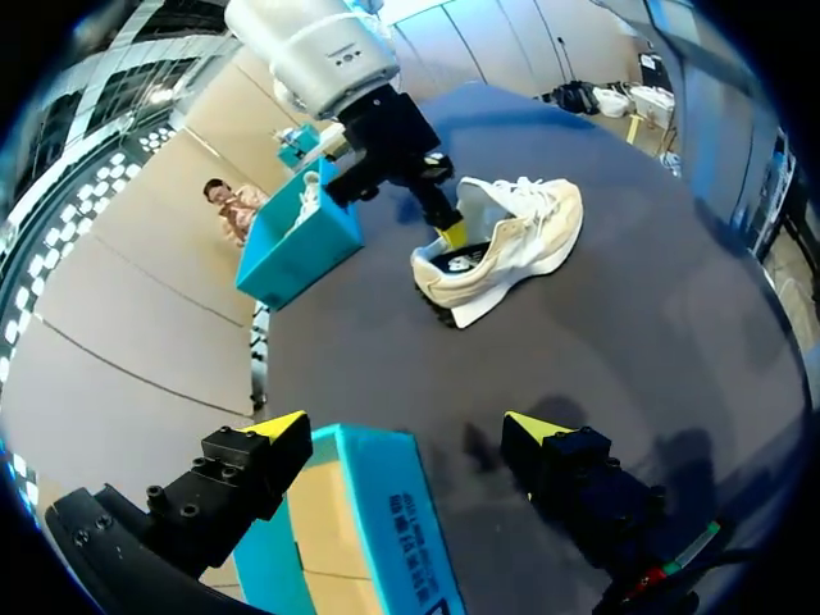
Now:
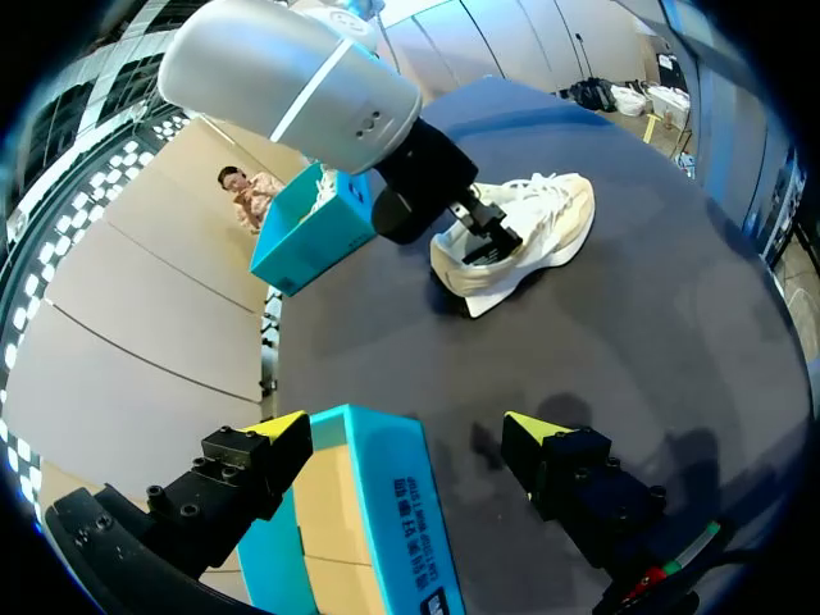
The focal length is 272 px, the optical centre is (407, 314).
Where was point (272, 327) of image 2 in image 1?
[261, 340]
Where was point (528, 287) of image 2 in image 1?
[515, 295]
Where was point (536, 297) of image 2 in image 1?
[523, 305]
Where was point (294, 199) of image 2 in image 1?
[278, 211]
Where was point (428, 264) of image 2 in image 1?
[411, 277]
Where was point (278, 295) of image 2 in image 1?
[266, 309]
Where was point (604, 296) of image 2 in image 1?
[593, 301]
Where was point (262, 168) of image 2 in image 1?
[246, 180]
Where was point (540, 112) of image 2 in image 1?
[522, 114]
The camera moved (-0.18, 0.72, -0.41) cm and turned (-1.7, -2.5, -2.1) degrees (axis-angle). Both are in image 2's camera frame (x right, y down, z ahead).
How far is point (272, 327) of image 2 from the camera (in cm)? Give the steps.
Match in image 1: (261, 340)
Lens distortion: too large to triangulate
Depth ≈ 212.0 cm
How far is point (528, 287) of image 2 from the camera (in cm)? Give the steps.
Match in image 1: (515, 295)
Lens distortion: too large to triangulate
Depth ≈ 35.2 cm
